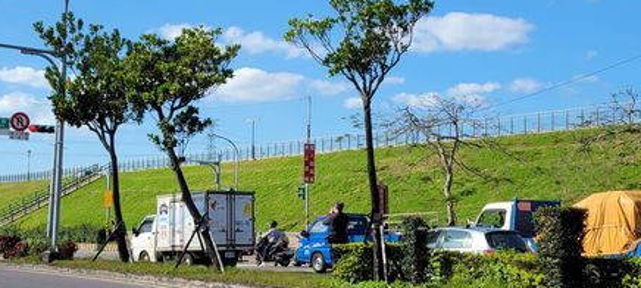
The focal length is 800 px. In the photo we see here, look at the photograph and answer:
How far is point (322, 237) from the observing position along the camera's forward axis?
24.0 m

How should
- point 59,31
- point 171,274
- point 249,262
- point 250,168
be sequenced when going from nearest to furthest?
point 171,274 → point 59,31 → point 249,262 → point 250,168

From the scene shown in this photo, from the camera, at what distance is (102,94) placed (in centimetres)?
2355

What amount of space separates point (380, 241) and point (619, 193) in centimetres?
729

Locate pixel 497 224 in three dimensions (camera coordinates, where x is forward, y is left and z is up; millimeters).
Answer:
(23101, -5079, -2304)

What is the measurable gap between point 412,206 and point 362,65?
33377 mm

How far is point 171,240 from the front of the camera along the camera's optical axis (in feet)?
85.1

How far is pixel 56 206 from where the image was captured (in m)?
25.3

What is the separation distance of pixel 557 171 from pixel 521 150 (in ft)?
27.1

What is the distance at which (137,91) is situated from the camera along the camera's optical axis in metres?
19.9

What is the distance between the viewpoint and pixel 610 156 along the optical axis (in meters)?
45.3

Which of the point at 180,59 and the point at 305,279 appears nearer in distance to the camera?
the point at 305,279

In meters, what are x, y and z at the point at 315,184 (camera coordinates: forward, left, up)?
(60.81, 0.40, -3.09)

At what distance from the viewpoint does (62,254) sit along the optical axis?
2567 centimetres

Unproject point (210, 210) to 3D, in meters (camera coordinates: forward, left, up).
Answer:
(25.18, 3.49, -2.13)

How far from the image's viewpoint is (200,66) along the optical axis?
67.3ft

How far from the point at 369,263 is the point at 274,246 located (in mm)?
12072

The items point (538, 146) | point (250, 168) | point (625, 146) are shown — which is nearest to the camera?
point (625, 146)

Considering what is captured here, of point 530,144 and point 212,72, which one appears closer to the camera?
point 212,72

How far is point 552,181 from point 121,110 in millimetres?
30172

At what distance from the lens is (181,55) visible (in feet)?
67.3

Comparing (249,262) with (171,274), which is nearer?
(171,274)

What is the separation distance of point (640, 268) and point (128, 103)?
1457 centimetres
